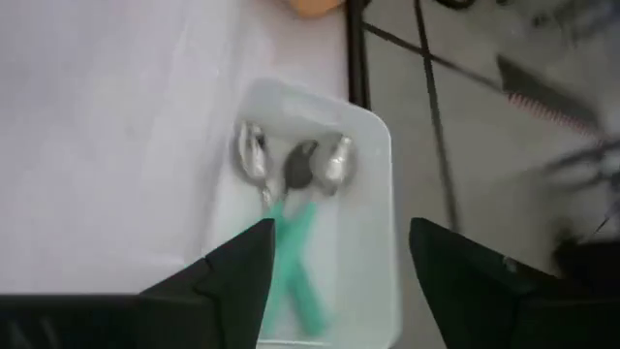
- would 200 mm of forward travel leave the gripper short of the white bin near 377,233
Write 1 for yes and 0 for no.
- 0
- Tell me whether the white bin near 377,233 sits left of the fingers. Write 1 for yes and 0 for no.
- 0
